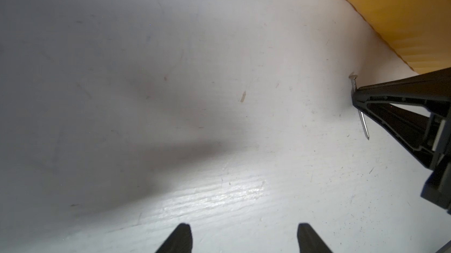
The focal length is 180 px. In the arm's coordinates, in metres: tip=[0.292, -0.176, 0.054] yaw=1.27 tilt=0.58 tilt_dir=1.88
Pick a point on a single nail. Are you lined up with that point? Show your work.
Single nail: pixel (364, 125)
Where the gripper would land: (219, 194)
Gap right in the image: about 0.161 m
Gap up in the image: about 0.036 m
Image right, in the arm's axes = (cos(yaw), sin(yaw)) = (cos(1.27), sin(1.27)) = (0.296, 0.955)
Image up, in the arm's axes = (-sin(yaw), cos(yaw)) = (-0.955, 0.296)
Move = gap right * image right + gap up * image up = 0.161 * (0.296, 0.955) + 0.036 * (-0.955, 0.296) = (0.013, 0.164) m
Goal = tip + move = (0.292, -0.176) + (0.013, 0.164) = (0.305, -0.012) m
Distance to move = sqrt(0.013^2 + 0.164^2) = 0.165 m
Lined up (within 0.02 m)? 0.165 >= 0.02, so no
